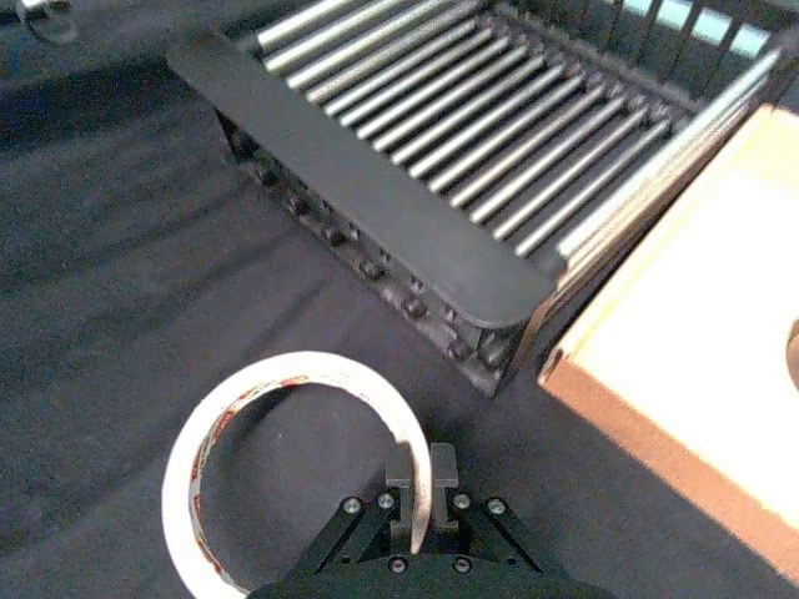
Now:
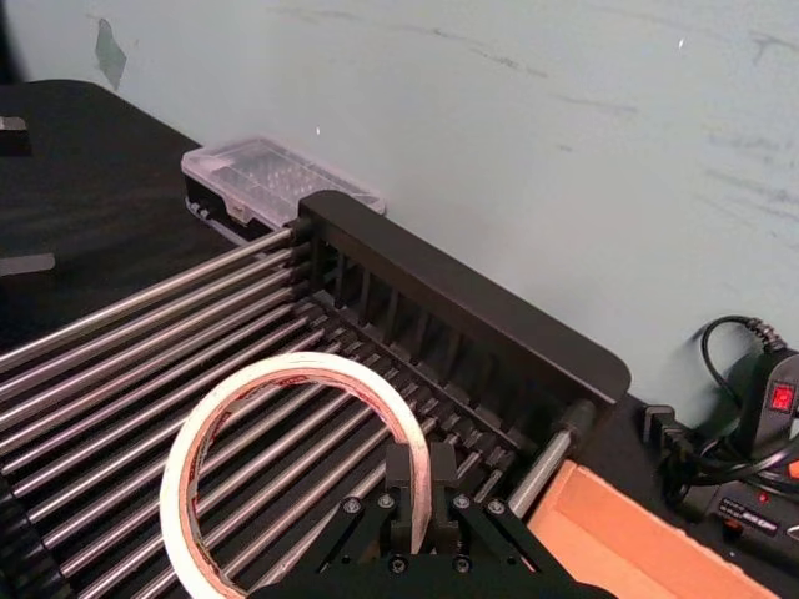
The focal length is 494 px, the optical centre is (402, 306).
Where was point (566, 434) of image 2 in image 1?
[777, 50]
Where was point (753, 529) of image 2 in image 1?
out of view
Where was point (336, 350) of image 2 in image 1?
[520, 55]
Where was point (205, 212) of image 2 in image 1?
out of view
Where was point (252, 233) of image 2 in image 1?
out of view
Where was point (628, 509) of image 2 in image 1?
out of view
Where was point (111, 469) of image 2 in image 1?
[361, 135]
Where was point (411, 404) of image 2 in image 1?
[599, 89]
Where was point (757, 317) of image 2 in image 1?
out of view
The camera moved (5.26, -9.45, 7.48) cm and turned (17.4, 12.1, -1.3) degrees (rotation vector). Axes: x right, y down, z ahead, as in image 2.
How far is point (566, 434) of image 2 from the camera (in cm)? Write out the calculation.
Match in image 1: (777, 50)
Lens distortion: small
With the camera's turn undone = (777, 50) rotated by (-17.4, -12.1, 1.3) degrees = (612, 243)
Disparity in y = 243 - 434 = -191 px
Pixels from centre = 243 - 306 = -63 px
Depth = (focal length * move down - pixels from centre * move ahead) / disparity = (494 * (-9.45) - (-63) * 7.48) / (-191) = (-4668.3 - (-471.24)) / (-191) = -4197.06 / (-191) = 22.0 cm
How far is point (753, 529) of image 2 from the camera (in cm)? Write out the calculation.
Match in image 1: out of view, so can't triangulate
Depth ~ 25.7 cm
